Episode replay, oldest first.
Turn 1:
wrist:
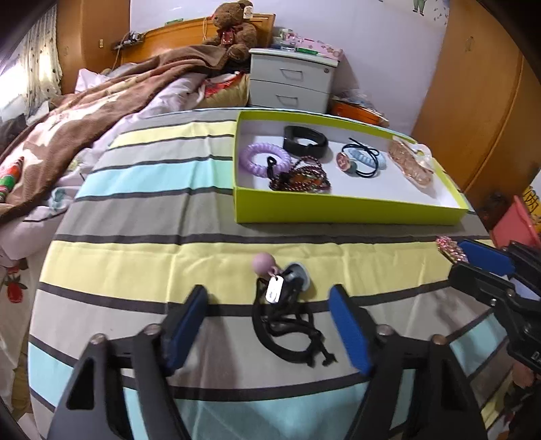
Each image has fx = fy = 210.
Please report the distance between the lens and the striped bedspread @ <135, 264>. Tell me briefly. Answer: I'd say 12.7 centimetres.
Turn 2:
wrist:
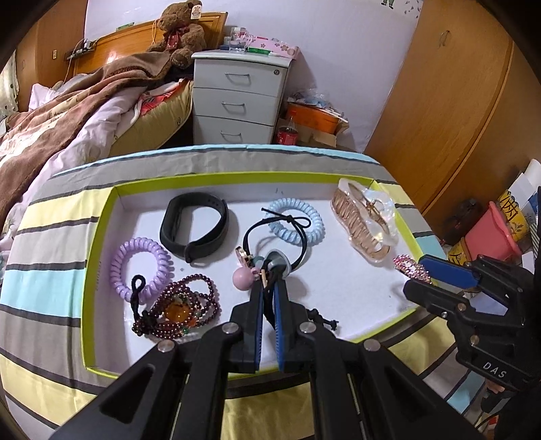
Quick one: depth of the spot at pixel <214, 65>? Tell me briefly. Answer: It's about 61.8 centimetres away.
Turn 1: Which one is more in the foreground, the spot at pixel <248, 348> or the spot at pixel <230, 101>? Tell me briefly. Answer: It's the spot at pixel <248, 348>.
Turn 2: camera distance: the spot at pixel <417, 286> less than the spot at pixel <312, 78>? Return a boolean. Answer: true
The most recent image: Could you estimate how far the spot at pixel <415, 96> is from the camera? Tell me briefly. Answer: 63.3 centimetres.
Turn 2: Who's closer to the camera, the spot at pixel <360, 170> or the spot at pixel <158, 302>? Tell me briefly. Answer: The spot at pixel <158, 302> is nearer the lens.
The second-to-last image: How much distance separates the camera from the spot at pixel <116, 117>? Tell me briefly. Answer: I'd say 40.5 centimetres.
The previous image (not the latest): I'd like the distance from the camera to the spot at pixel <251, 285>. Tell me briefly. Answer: Its depth is about 12.9 centimetres.
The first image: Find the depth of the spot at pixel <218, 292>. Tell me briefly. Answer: 12.4 centimetres or so.
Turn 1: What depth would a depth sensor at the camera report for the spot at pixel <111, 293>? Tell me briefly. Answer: 11.0 centimetres or so.
